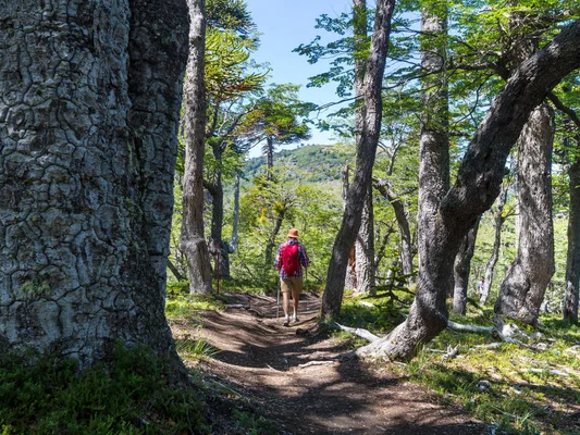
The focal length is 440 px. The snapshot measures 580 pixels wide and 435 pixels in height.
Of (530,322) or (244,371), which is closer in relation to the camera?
(244,371)

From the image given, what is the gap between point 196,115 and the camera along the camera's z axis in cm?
947

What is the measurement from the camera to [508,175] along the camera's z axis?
13909 millimetres

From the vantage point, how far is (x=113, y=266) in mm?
2451

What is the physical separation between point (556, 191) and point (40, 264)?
17772 mm

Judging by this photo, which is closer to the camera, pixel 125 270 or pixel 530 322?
pixel 125 270

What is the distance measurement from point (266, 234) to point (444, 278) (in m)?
19.3

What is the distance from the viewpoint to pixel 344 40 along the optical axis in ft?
31.5

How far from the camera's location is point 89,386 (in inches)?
86.3

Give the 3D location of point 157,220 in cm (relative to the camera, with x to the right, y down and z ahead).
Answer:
(-88, 2, 290)

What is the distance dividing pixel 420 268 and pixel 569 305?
9293 mm

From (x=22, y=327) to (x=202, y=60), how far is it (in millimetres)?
8166

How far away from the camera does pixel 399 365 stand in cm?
566

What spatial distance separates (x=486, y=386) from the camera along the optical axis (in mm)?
5192

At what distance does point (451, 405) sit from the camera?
4.62 metres

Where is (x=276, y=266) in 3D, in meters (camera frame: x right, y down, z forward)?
(-0.29, 1.09, 9.62)

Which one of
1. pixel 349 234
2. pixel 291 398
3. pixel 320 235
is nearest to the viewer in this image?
pixel 291 398

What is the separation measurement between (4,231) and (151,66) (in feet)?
4.44

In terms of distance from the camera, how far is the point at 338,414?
4.38 metres

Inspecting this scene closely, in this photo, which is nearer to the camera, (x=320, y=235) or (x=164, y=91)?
(x=164, y=91)

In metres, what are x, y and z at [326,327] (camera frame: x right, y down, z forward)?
(0.70, 2.08, 8.26)

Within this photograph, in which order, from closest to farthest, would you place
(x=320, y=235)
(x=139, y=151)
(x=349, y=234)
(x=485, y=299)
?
(x=139, y=151) → (x=349, y=234) → (x=485, y=299) → (x=320, y=235)

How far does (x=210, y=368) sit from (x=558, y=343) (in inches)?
246
